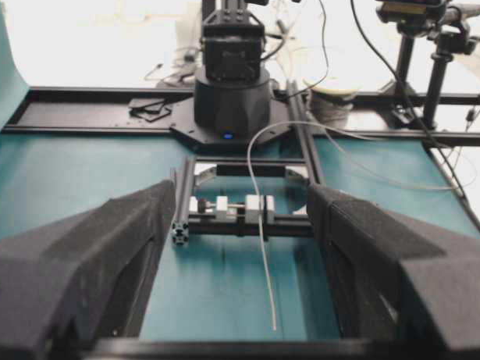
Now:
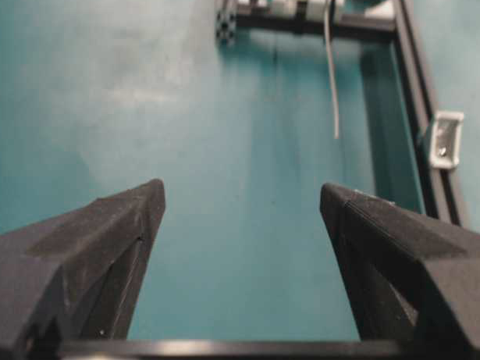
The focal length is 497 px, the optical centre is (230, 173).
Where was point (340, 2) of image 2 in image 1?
[271, 207]
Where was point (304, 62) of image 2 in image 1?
[247, 257]
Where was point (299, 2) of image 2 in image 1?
[238, 210]
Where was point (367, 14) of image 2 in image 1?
[294, 215]
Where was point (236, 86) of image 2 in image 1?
[191, 284]
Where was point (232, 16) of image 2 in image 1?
[184, 223]
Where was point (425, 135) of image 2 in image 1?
hidden
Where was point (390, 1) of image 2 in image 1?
hidden
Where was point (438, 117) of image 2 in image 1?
hidden
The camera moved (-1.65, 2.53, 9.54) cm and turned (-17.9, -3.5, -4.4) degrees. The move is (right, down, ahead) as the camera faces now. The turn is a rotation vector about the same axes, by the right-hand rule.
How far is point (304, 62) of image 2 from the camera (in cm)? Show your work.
Same point in image 1: (247, 257)
Lens distortion: small
Without the rotation = (247, 257) rotated by (17.9, 3.5, 4.4) degrees = (277, 103)
Disparity in y = 103 - 62 = 41 px
Pixels from centre = 103 - 173 = -70 px
Depth = (focal length * move down - pixels from centre * move ahead) / disparity = (497 * 2.53 - (-70) * 9.54) / 41 = (1257.41 - (-667.8)) / 41 = 1925.21 / 41 = 47.0 cm
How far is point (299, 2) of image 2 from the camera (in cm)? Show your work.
Same point in image 1: (238, 210)
Lens distortion: small
Without the rotation = (238, 210) rotated by (17.9, 3.5, 4.4) degrees = (272, 54)
Disparity in y = 54 - 2 = 52 px
Pixels from centre = 54 - 173 = -119 px
Depth = (focal length * move down - pixels from centre * move ahead) / disparity = (497 * 2.53 - (-119) * 9.54) / 52 = (1257.41 - (-1135.26)) / 52 = 2392.67 / 52 = 46.0 cm
